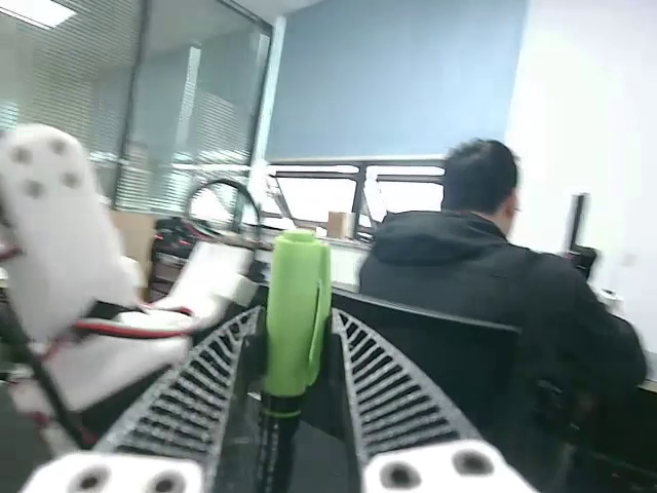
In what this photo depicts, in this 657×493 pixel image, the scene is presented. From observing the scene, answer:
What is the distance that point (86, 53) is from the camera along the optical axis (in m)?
2.84

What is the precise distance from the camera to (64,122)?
279.6 centimetres

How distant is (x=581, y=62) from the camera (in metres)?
1.99

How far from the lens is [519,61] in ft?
7.16

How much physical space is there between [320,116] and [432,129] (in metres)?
0.91

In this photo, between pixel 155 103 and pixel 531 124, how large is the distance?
2325 mm

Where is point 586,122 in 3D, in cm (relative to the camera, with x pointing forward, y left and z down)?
(194.8, -109.7, -49.8)

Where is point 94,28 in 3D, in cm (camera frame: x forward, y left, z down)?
(284.8, 138.8, -130.4)

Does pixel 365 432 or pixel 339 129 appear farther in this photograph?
pixel 339 129

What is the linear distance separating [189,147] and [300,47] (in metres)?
1.07

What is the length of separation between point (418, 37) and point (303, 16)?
113.0 cm

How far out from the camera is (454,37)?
2.46 m

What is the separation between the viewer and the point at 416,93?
2588mm

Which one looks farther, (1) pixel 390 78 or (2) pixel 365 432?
(1) pixel 390 78

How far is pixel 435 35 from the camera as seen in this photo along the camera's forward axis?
8.329 feet

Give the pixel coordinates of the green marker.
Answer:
[296,308]

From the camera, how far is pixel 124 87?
9.776 feet

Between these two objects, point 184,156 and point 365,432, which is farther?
point 184,156
